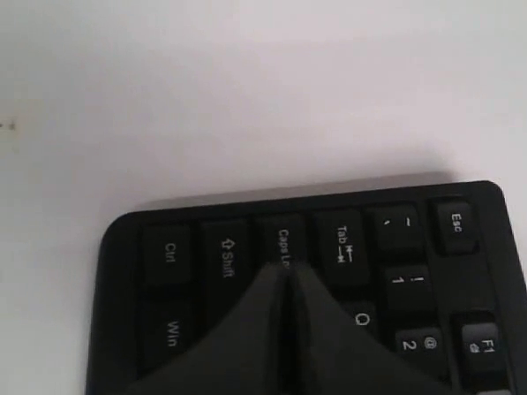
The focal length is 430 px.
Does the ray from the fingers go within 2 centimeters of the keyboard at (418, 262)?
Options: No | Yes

No

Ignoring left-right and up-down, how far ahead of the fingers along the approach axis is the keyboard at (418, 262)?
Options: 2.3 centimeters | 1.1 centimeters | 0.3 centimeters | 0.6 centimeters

2.3 centimeters

